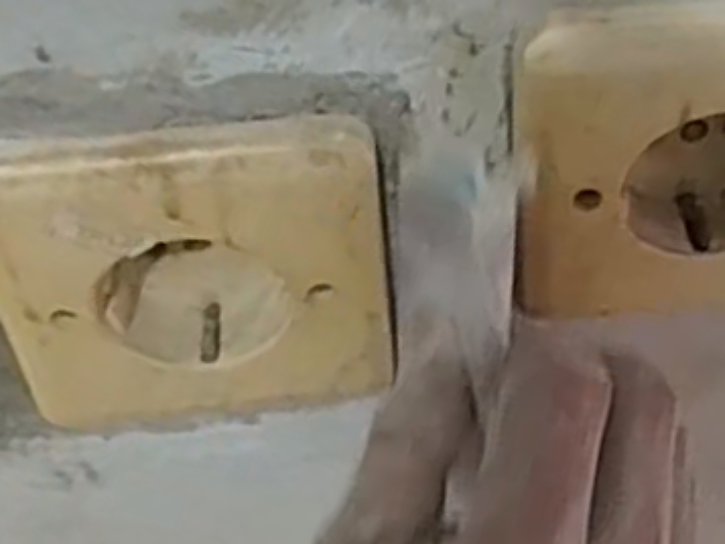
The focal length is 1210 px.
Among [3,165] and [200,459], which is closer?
[3,165]

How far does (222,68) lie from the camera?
222 mm

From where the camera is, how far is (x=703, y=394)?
305mm

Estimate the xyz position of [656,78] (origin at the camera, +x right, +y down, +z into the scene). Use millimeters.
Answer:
(54, -36, 217)

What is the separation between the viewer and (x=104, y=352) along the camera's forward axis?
10.37 inches

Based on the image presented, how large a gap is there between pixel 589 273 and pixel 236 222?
7.5cm

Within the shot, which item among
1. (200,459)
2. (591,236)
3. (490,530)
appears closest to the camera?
(490,530)

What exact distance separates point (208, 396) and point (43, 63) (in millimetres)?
88

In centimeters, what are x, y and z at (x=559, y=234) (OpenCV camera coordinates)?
(4.1, -0.8, 24.6)

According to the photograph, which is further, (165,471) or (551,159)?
(165,471)

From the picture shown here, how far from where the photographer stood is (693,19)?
211 mm

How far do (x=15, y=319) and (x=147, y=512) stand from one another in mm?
90

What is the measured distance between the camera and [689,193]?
26.2 centimetres

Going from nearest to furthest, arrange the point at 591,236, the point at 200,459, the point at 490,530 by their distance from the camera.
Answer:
the point at 490,530 < the point at 591,236 < the point at 200,459

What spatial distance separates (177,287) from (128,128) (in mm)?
60

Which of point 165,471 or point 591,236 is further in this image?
point 165,471

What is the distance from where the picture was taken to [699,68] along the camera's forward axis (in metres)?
0.216

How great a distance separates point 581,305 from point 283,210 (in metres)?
0.071

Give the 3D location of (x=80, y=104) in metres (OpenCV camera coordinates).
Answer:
(-0.051, -0.031, 0.226)

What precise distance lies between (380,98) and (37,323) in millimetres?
86

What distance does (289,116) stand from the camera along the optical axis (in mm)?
232

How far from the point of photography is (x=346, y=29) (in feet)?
0.714

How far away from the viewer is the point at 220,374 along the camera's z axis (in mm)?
272
